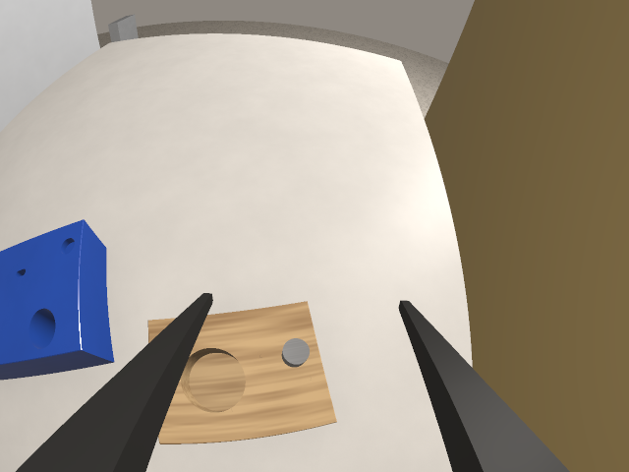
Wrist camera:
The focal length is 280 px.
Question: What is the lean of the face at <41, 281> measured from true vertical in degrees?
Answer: ~90°.

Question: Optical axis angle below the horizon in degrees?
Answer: ~56°.

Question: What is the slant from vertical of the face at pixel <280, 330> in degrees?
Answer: ~90°.

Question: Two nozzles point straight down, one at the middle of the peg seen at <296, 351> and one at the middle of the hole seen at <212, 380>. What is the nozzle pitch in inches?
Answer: ~2 inches.

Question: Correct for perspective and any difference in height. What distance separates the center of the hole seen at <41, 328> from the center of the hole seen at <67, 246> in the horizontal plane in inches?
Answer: ~3 inches.

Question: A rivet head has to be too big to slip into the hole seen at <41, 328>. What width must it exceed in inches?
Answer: ~1 inch.

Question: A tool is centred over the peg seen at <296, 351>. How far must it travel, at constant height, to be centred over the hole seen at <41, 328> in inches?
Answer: ~7 inches.

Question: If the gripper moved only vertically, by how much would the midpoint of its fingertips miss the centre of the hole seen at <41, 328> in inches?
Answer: ~7 inches.

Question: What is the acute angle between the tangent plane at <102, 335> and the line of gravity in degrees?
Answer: ~0°.

